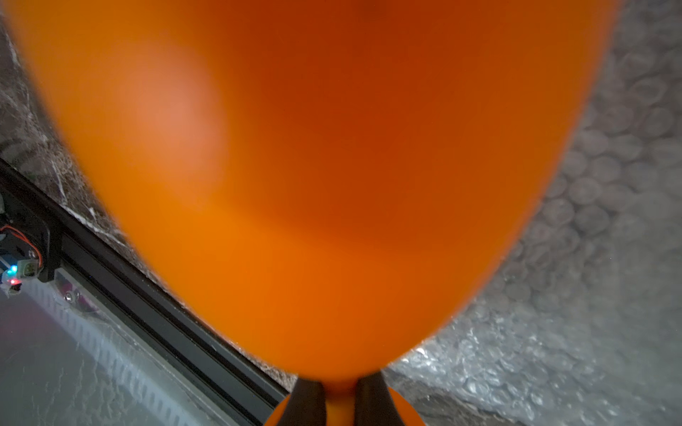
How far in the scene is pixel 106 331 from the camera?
0.24 meters

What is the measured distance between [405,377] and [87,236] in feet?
1.00

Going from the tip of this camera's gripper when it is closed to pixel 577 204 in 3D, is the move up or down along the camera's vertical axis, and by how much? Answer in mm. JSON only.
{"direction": "up", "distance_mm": 54}

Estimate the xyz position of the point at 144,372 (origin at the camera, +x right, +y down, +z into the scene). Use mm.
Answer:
(-188, 144, 230)

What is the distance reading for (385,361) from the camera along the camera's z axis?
7.7cm

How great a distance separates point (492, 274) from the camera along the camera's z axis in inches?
4.82

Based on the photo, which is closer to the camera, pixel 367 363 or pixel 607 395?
pixel 367 363

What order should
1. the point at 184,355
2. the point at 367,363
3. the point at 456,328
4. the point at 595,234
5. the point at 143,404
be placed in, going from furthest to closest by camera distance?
1. the point at 143,404
2. the point at 184,355
3. the point at 456,328
4. the point at 595,234
5. the point at 367,363

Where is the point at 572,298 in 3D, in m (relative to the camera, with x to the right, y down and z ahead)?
(0.110, 0.038, 0.113)

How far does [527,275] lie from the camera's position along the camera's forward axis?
118 millimetres

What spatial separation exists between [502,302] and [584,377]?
4.8cm

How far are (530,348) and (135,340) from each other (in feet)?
1.03

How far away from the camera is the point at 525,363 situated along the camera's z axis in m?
0.12

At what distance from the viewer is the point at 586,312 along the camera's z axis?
11.2 cm

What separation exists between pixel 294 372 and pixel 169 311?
0.633ft

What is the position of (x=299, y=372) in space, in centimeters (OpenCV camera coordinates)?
(-1.2, 4.6, 7.4)

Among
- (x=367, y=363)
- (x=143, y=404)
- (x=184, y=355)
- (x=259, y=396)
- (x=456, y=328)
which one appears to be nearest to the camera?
(x=367, y=363)

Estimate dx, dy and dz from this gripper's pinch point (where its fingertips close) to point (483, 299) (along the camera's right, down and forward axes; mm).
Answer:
(75, -7, 31)

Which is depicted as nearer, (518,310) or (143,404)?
(518,310)

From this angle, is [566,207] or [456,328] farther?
[456,328]

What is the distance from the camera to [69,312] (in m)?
0.26

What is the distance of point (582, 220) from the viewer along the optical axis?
0.350ft

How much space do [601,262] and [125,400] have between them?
403mm

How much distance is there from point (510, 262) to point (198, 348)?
0.24 meters

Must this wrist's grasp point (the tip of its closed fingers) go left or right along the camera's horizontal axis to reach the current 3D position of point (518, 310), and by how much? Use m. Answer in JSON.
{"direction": "right", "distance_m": 0.090}

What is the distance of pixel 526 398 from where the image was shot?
0.418 feet

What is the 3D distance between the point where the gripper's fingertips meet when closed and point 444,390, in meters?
0.09
